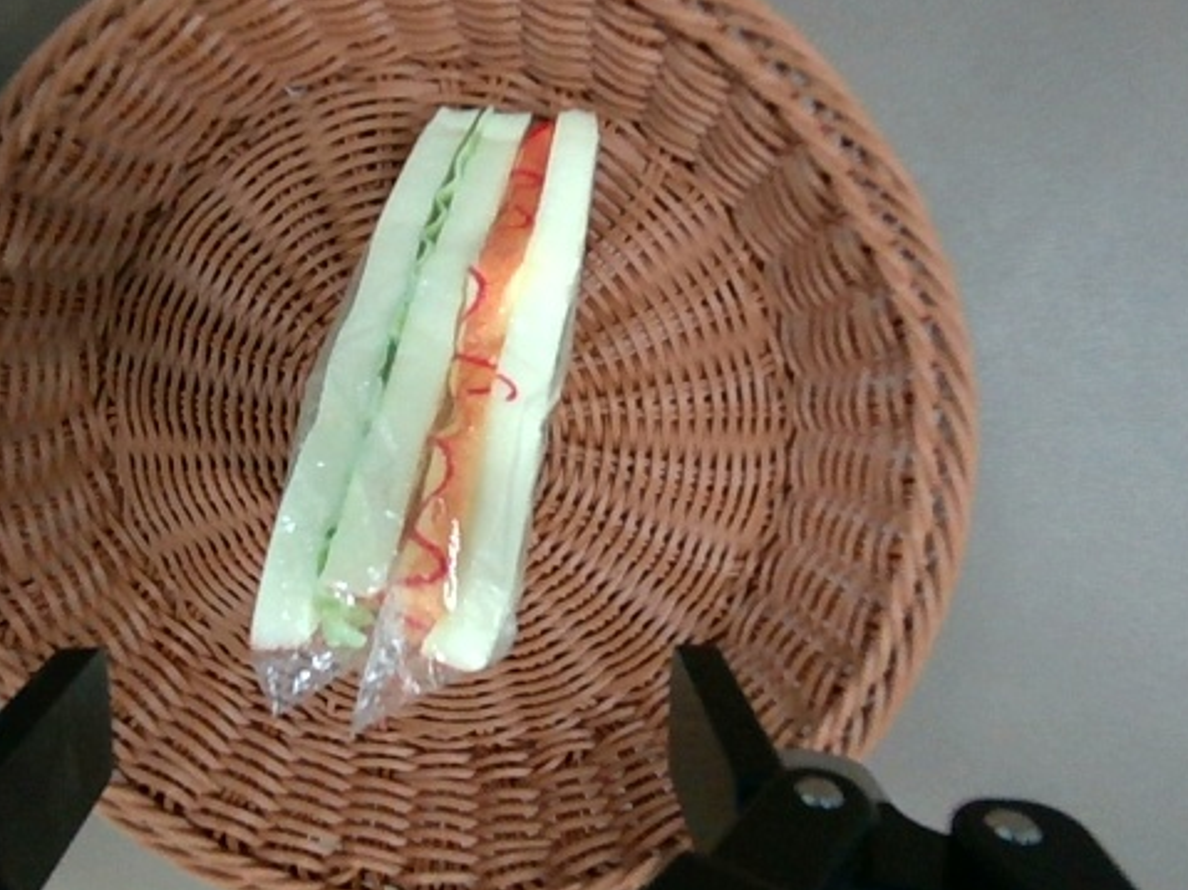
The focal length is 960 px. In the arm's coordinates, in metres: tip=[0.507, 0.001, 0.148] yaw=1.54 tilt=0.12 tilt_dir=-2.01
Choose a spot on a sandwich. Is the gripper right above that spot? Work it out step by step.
Sandwich: at (440, 407)
Going straight down, the gripper lands at: (465, 605)
Offset right in the picture ≈ -0.009 m
Offset up in the picture ≈ 0.035 m
Picture right, in the arm's axes = (cos(yaw), sin(yaw)) = (cos(1.54), sin(1.54)) = (0.031, 1.000)
Picture up, in the arm's axes = (-sin(yaw), cos(yaw)) = (-1.000, 0.031)
Move = offset right × picture right + offset up × picture up = -0.009 × (0.031, 1.000) + 0.035 × (-1.000, 0.031) = (-0.035, -0.008) m
Goal = tip + move = (0.507, 0.001) + (-0.035, -0.008) = (0.472, -0.007) m
Length of the move = √((-0.035)² + (-0.008)²) = 0.036 m
Lined up (within 0.02 m)? 0.036 ≥ 0.02, so no
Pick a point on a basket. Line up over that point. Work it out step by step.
Basket: at (159, 147)
Going straight down, the gripper lands at: (465, 605)
Offset right in the picture ≈ -0.104 m
Offset up in the picture ≈ 0.100 m
Picture right, in the arm's axes = (cos(yaw), sin(yaw)) = (cos(1.54), sin(1.54)) = (0.031, 1.000)
Picture up, in the arm's axes = (-sin(yaw), cos(yaw)) = (-1.000, 0.031)
Move = offset right × picture right + offset up × picture up = -0.104 × (0.031, 1.000) + 0.100 × (-1.000, 0.031) = (-0.103, -0.101) m
Goal = tip + move = (0.507, 0.001) + (-0.103, -0.101) = (0.404, -0.100) m
Length of the move = √((-0.103)² + (-0.101)²) = 0.144 m
Lined up before moving (within 0.02 m)? 0.144 ≥ 0.02, so no
